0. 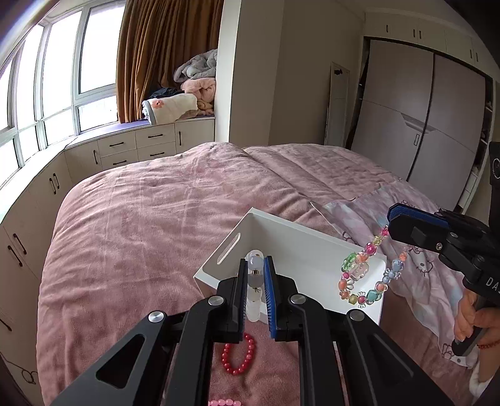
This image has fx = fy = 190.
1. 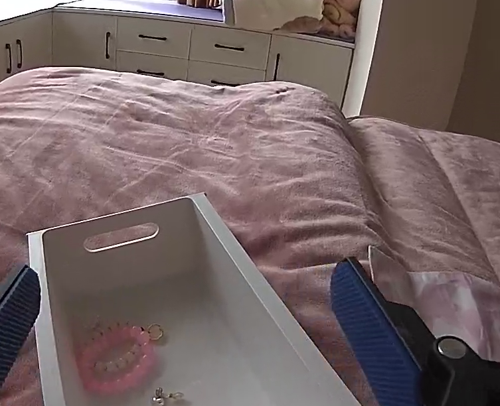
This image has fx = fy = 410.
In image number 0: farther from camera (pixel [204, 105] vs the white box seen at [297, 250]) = pixel [204, 105]
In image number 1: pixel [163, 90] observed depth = 87.2 cm
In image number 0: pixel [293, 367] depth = 23.8 cm
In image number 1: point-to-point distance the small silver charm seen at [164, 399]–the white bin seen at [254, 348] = 9.2 cm
